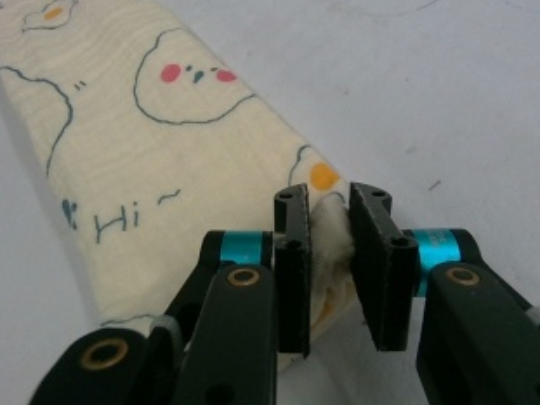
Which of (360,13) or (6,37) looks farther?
(6,37)

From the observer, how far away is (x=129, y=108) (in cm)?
14.5

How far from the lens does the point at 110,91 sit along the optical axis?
154 mm

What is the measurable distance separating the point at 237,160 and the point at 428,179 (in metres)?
0.059

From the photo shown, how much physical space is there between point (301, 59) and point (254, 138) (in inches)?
2.13

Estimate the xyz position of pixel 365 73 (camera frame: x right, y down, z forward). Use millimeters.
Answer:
(36, -48, 140)

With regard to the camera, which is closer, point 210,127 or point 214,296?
point 214,296

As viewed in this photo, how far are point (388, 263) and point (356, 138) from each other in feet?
0.220

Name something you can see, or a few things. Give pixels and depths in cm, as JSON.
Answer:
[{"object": "cloth", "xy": [327, 230], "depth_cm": 9.4}]

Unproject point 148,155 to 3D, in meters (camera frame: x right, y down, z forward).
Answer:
(-0.040, -0.015, 0.127)

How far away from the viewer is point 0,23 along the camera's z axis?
0.646ft

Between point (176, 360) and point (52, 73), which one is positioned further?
point (52, 73)

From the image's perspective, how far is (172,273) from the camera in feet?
0.329

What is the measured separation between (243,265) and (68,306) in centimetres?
9.1

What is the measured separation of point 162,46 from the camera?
0.160m

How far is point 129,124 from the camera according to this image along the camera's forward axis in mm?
139

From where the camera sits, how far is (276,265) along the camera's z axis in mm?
72

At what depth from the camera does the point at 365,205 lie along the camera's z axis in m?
0.084
